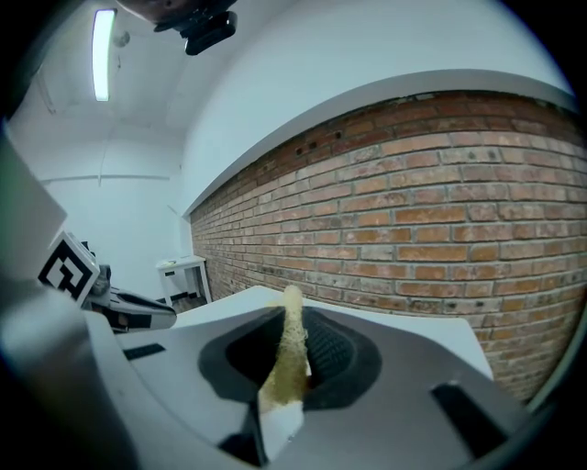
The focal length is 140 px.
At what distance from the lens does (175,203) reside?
1.873 m

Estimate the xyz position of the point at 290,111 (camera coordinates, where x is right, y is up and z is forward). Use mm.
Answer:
(-17, 478, 422)

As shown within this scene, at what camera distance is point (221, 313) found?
398 mm

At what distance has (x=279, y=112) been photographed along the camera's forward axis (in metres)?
0.455

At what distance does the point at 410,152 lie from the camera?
32.4cm

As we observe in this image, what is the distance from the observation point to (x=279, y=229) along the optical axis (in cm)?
69.8

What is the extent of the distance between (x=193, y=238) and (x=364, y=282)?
237.7cm

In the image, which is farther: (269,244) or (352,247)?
(269,244)

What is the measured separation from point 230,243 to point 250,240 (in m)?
0.299

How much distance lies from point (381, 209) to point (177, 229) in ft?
8.750

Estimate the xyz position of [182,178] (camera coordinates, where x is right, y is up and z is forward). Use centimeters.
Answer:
(-172.5, 90.6, 171.2)

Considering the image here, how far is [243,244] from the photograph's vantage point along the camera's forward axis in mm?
924

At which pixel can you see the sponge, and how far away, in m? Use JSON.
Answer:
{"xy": [290, 353], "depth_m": 0.088}

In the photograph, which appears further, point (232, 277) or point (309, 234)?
point (232, 277)

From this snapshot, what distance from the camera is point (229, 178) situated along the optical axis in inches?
35.87

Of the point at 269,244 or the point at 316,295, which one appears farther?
the point at 269,244

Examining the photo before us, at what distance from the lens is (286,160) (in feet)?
2.075

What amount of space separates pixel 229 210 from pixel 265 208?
448 millimetres
